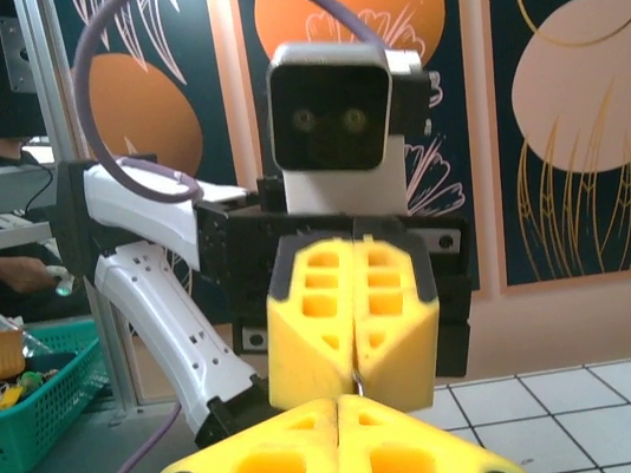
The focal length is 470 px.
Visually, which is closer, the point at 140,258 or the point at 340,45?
the point at 340,45

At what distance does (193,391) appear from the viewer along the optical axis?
15.90 inches

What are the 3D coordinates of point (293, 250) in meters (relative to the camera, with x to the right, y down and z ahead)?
(-0.007, 0.005, 0.159)

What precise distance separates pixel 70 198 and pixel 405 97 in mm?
372

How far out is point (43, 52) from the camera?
0.65m

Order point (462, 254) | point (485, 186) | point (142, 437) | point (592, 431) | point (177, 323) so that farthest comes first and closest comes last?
1. point (485, 186)
2. point (142, 437)
3. point (592, 431)
4. point (177, 323)
5. point (462, 254)

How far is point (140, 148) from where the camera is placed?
2.284 ft

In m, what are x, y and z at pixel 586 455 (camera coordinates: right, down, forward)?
(0.292, 0.236, 0.483)

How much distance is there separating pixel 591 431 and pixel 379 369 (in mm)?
539

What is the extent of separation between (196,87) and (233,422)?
484 mm

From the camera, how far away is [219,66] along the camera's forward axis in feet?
2.21

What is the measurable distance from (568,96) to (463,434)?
50.2 centimetres

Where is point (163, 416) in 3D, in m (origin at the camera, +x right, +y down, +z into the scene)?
(-0.227, 0.270, 0.692)

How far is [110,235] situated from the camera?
44.9 centimetres

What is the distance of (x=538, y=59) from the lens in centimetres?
66.8

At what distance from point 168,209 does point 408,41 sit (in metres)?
0.46

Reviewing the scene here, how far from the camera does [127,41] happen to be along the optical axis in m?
0.67

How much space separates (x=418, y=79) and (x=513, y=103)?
591 mm

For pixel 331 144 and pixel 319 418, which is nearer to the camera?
pixel 319 418

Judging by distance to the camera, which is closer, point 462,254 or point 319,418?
point 319,418

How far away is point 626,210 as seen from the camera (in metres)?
0.70

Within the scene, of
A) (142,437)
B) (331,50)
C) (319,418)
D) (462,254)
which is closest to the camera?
(319,418)

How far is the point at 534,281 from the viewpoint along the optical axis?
0.72m
